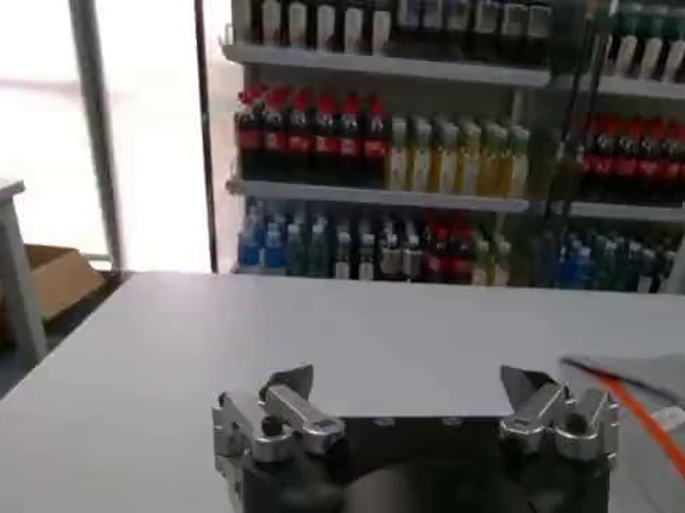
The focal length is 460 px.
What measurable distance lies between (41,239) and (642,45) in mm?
2456

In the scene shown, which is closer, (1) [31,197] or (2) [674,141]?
(2) [674,141]

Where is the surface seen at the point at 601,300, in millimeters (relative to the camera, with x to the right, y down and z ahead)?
(364, 61, 613)

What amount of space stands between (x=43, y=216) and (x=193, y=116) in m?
0.844

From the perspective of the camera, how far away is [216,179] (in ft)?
4.422

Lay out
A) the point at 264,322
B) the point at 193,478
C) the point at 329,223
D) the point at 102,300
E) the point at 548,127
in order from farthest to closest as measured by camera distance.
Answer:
the point at 102,300, the point at 329,223, the point at 548,127, the point at 264,322, the point at 193,478

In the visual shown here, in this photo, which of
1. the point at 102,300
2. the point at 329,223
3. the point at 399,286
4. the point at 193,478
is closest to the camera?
the point at 193,478

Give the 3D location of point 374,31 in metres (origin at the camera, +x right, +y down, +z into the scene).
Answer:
(0.088, -0.606, 1.239)

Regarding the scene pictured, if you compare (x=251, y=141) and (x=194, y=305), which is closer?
(x=194, y=305)

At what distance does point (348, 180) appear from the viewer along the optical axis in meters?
1.366

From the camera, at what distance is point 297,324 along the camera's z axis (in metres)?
0.528

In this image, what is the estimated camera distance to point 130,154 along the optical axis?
1.998m

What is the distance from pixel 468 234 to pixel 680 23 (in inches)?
32.64

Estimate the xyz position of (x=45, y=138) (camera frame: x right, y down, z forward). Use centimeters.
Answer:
(-122.6, -48.8, 201.6)

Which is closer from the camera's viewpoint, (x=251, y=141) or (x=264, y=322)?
(x=264, y=322)

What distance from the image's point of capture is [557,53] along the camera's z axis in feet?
3.999

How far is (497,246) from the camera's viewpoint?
1.437 metres

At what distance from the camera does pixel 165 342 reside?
0.486 m

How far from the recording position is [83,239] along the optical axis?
2168 millimetres

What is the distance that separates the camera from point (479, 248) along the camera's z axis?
1412 mm

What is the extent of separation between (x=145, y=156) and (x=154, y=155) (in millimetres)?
35

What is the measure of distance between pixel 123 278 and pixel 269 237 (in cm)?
107.8

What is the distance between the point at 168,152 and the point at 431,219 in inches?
46.03
